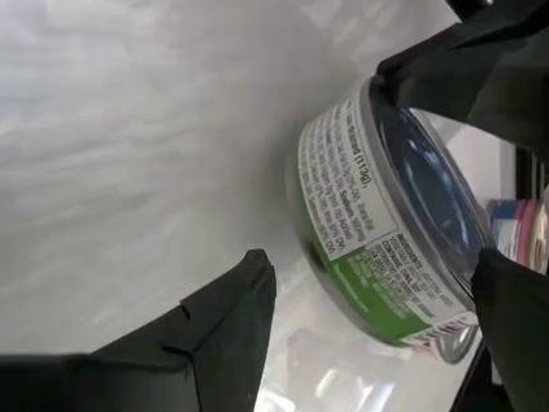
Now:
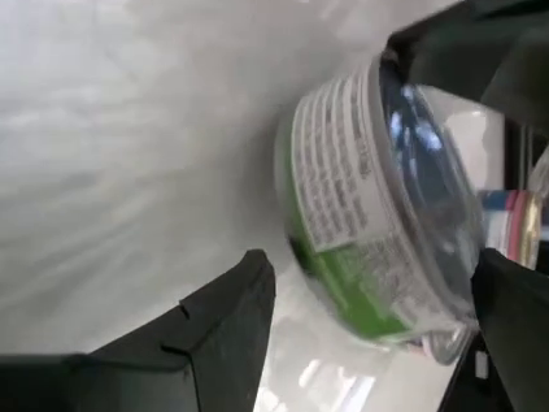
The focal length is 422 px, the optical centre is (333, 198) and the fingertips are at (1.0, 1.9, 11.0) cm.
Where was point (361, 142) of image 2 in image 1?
[360, 155]
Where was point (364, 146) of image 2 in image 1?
[362, 159]
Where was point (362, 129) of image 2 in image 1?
[360, 145]
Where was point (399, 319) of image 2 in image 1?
[414, 315]
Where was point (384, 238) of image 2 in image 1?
[390, 238]
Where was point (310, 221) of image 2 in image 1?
[323, 232]
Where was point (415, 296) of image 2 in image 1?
[428, 290]
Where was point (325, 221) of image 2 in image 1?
[335, 231]
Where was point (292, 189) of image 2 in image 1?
[303, 204]
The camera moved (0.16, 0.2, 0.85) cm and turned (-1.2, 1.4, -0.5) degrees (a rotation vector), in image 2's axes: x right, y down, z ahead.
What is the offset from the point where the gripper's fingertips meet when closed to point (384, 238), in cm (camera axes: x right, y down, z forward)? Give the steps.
Match in image 1: (390, 238)
Lens distortion: small
Without the rotation = (390, 238) rotated by (1.2, -1.4, 0.5) degrees = (379, 229)
Parallax in y = 229 - 238 = -9 px, too small to triangulate
Estimated depth ≈ 10.5 cm
Right of the camera = (x - centre x) * depth / focal length = (384 - 333) * 10.5 / 422 = 1.3 cm
Down from the camera = (y - centre y) * depth / focal length = (238 - 198) * 10.5 / 422 = 1.0 cm
From the fingertips = (right, down, depth) - fingertips = (1.3, 1.0, 10.5) - (1.0, 1.9, 11.0) = (0.3, -0.9, -0.5) cm
If I closed now, would that point be between the fingertips? maybe
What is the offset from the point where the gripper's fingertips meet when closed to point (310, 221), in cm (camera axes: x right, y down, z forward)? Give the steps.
Match in image 1: (323, 232)
Lens distortion: small
Without the rotation = (323, 232) rotated by (1.2, -1.4, 0.5) degrees = (312, 223)
Parallax in x = 312 - 310 = 2 px, too small to triangulate
Estimated depth ≈ 11.2 cm
Right of the camera = (x - centre x) * depth / focal length = (310 - 333) * 11.2 / 422 = -0.6 cm
Down from the camera = (y - centre y) * depth / focal length = (221 - 198) * 11.2 / 422 = 0.6 cm
From the fingertips = (right, down, depth) - fingertips = (-0.6, 0.6, 11.2) - (1.0, 1.9, 11.0) = (-1.6, -1.3, 0.2) cm
If I closed now, would that point be between the fingertips? maybe
